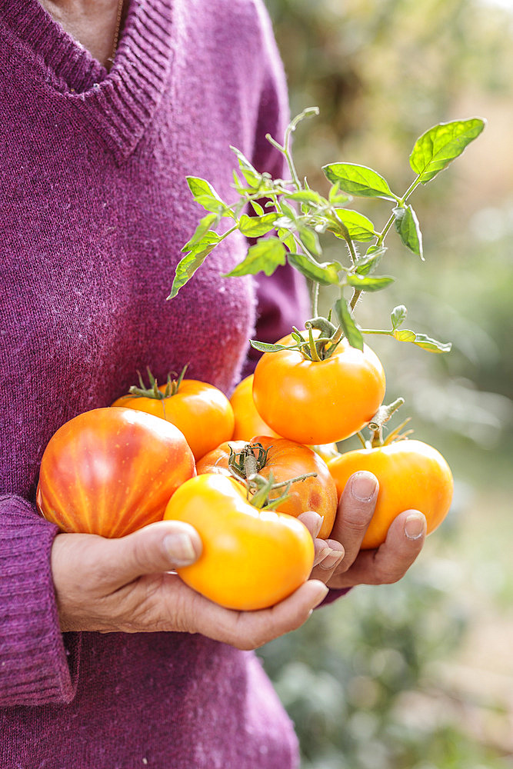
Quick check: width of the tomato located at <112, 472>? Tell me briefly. Something like 9.2 cm.
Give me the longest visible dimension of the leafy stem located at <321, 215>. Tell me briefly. It's about 18.3 cm long.
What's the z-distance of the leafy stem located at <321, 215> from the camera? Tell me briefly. 57.9 cm or so.
